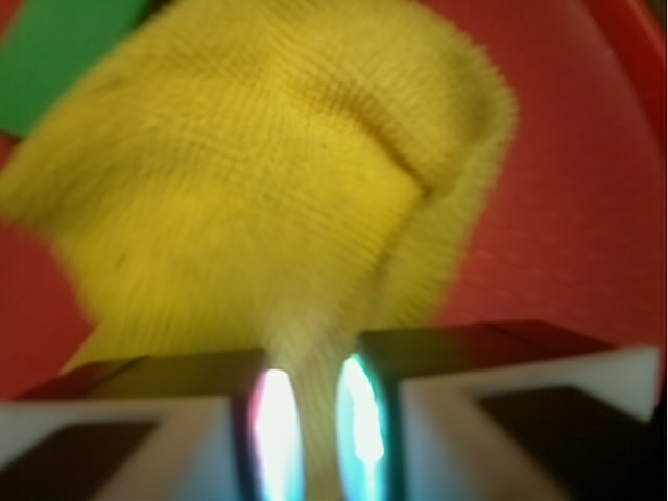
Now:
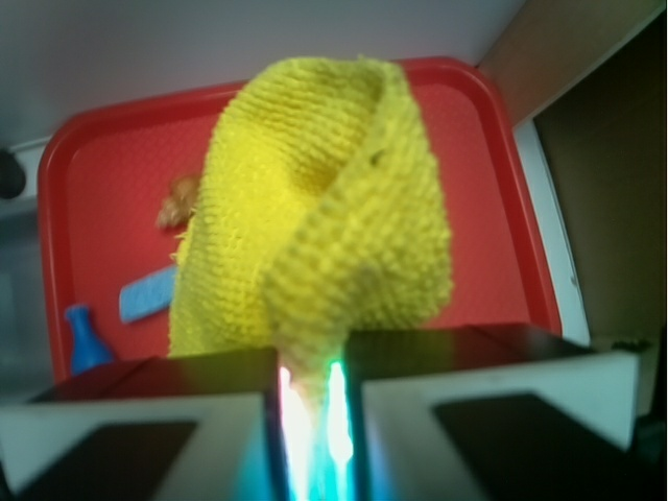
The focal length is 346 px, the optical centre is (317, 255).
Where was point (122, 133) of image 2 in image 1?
out of view
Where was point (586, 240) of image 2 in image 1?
out of view
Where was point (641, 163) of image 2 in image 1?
out of view
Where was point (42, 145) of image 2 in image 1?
out of view
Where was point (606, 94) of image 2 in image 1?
out of view
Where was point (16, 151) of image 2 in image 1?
out of view
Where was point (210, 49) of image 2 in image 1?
out of view
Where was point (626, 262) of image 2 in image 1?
out of view
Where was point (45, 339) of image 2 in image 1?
out of view
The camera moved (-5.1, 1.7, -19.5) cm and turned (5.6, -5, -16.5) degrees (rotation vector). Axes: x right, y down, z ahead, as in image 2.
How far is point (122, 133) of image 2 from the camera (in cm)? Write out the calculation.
Same point in image 1: out of view, so can't triangulate
Depth by eye: about 28.2 cm
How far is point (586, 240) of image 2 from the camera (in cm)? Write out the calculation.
Same point in image 1: out of view, so can't triangulate
Depth by eye: about 27.9 cm
